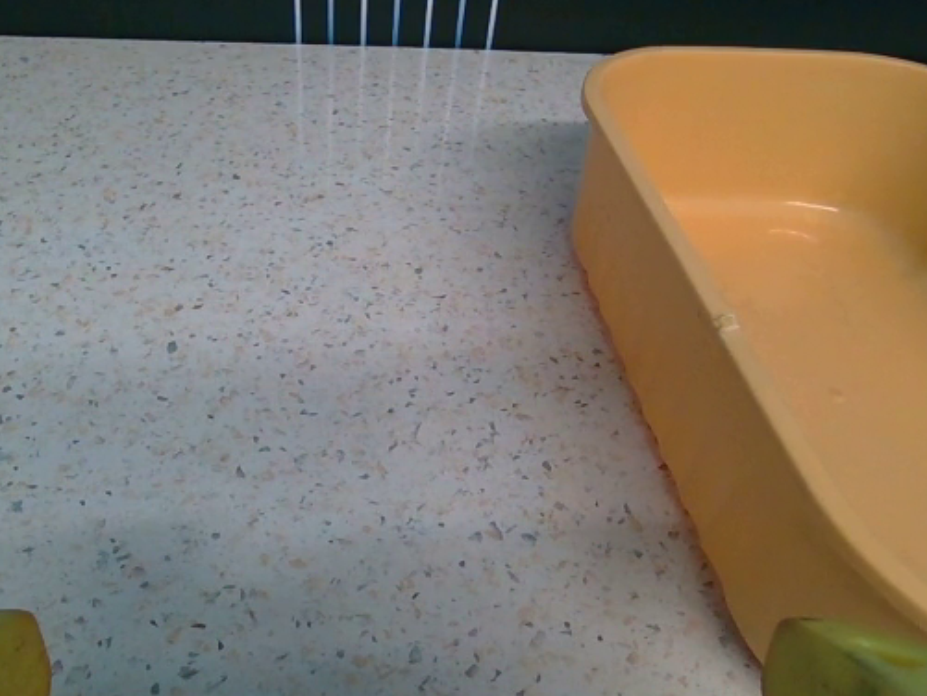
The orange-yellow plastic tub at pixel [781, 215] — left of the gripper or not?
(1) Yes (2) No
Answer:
2
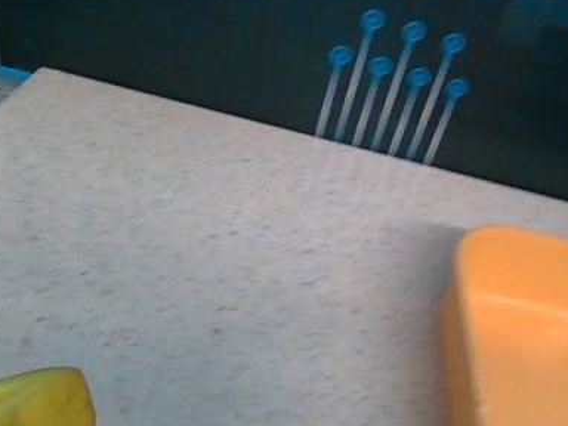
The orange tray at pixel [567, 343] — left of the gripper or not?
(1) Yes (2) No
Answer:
2
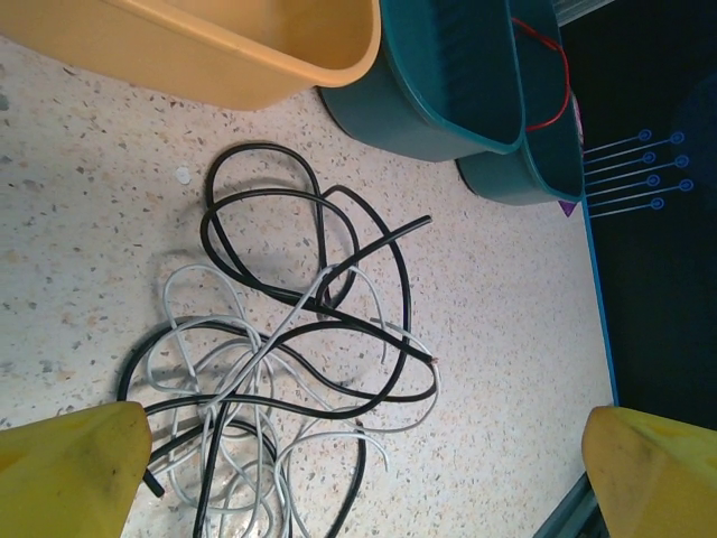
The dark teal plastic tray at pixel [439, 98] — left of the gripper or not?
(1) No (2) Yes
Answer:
1
